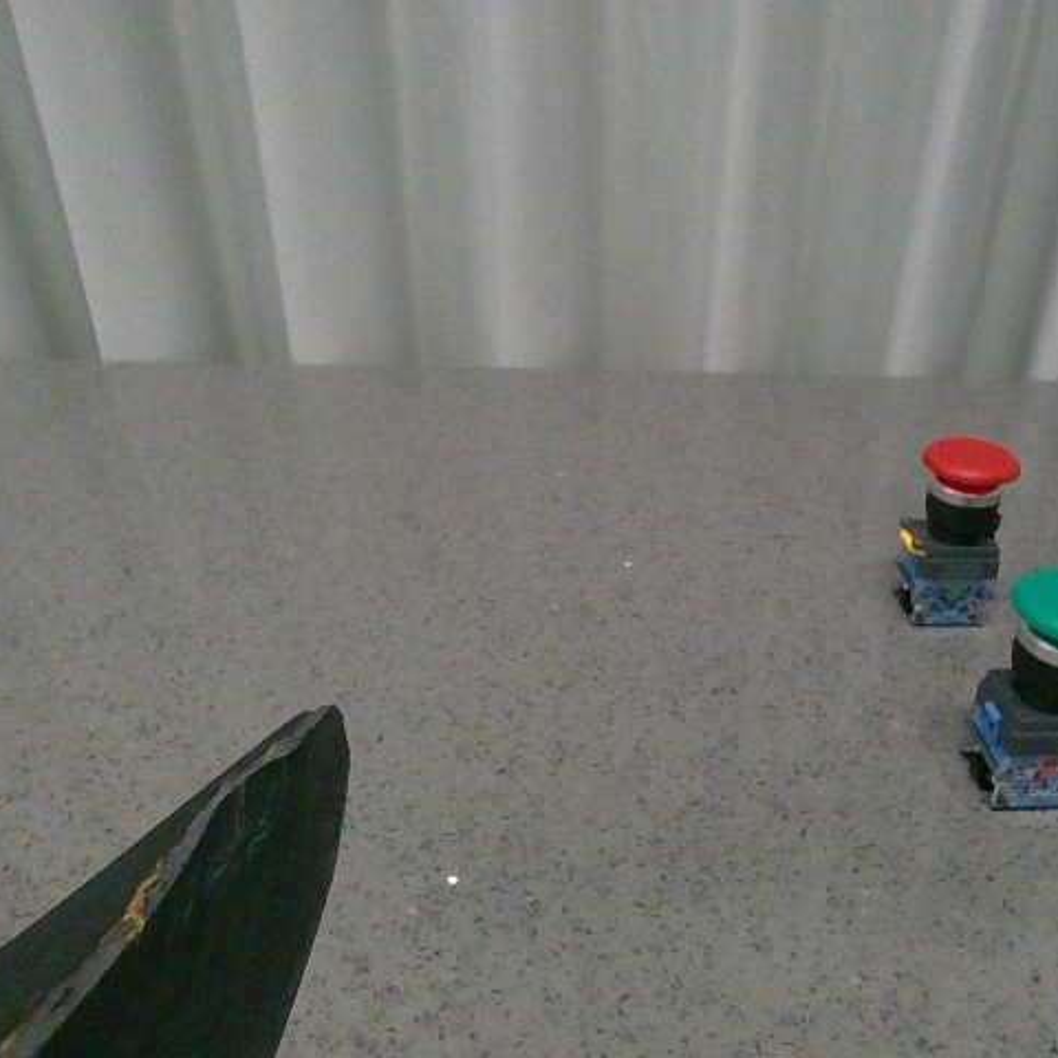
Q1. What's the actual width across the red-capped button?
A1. approx. 0.037 meters

